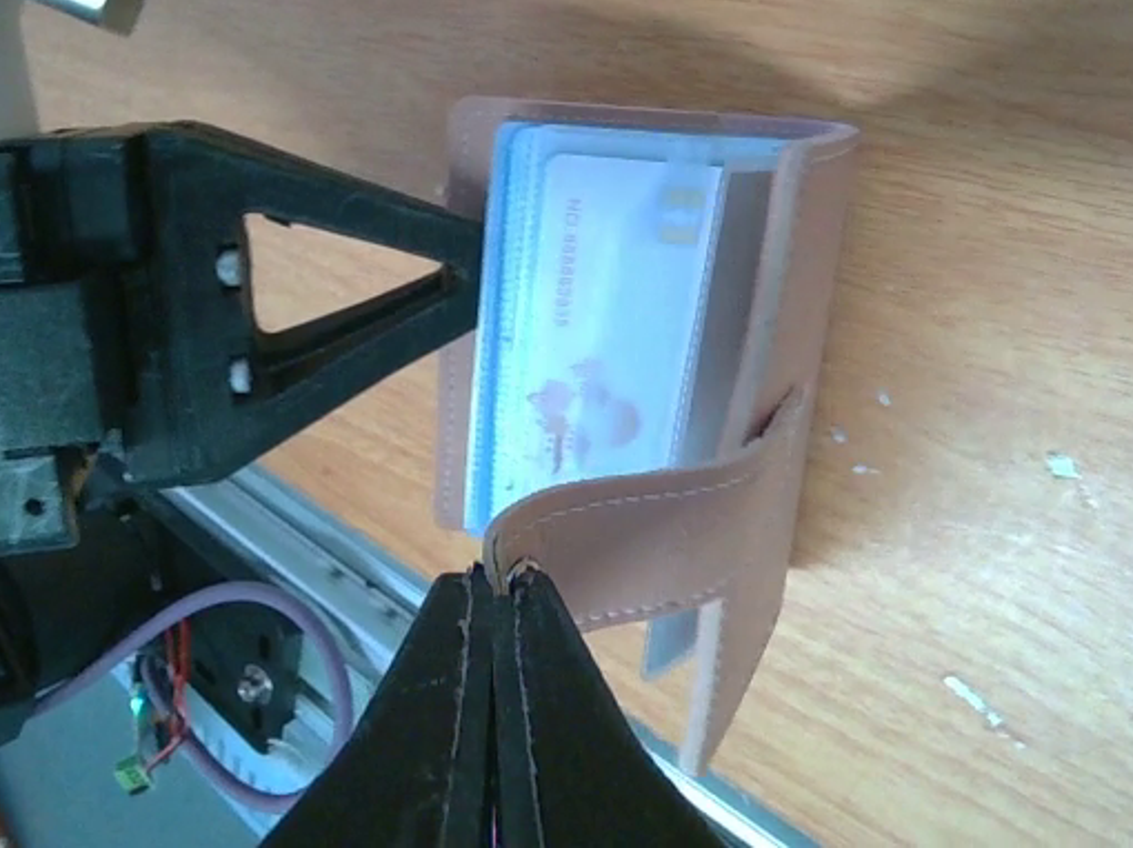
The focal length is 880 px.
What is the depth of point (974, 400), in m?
0.173
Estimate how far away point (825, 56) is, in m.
0.180
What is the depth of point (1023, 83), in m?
0.159
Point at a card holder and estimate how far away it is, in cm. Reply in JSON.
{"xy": [712, 542], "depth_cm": 13.8}
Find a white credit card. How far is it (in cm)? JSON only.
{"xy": [598, 236], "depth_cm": 16.8}
